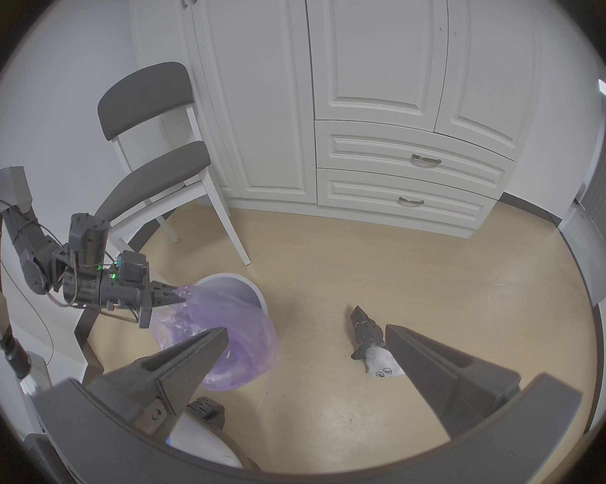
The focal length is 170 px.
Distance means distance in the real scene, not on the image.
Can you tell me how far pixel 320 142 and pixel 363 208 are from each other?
337 millimetres

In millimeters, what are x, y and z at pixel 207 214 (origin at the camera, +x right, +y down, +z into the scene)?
(-579, -169, 953)

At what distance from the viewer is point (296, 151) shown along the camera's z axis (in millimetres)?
607

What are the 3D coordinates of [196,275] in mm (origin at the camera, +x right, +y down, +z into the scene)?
(-463, 146, 662)

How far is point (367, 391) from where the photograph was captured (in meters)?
0.36

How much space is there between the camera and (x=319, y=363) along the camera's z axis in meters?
0.42

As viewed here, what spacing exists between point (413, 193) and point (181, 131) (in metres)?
1.06

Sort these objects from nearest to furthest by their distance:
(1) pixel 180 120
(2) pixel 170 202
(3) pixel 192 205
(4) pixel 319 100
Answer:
(2) pixel 170 202 → (4) pixel 319 100 → (1) pixel 180 120 → (3) pixel 192 205

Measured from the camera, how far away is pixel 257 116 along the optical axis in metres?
0.53

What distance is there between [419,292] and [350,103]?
685 mm

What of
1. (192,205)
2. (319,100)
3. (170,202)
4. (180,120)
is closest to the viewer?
(170,202)

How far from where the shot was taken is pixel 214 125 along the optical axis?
1.906 ft

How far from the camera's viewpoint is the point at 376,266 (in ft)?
2.06

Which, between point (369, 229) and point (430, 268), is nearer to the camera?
point (430, 268)

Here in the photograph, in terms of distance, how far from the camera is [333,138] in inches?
21.05

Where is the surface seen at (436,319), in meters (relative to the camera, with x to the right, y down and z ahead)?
(0.458, 0.262, 0.461)

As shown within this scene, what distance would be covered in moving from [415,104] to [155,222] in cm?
143.1

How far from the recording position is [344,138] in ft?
1.72

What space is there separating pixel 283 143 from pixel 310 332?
2.199 feet

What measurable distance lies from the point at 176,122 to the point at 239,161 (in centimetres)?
37.7

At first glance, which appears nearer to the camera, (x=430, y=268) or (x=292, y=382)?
(x=292, y=382)

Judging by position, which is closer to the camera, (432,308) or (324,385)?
(324,385)

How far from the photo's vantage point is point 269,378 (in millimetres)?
403
